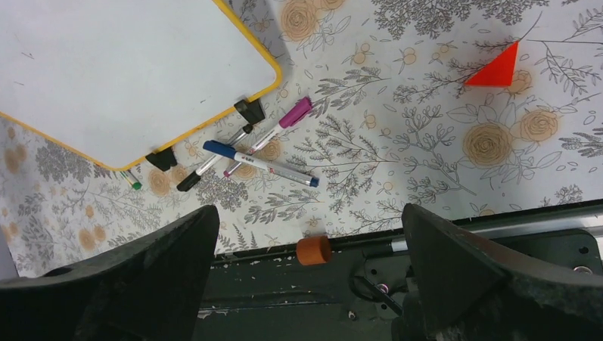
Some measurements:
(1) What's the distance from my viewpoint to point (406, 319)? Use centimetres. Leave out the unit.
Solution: 20.9
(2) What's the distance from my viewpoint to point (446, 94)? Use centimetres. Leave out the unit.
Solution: 29.1
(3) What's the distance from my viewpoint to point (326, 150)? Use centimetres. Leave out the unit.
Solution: 34.9
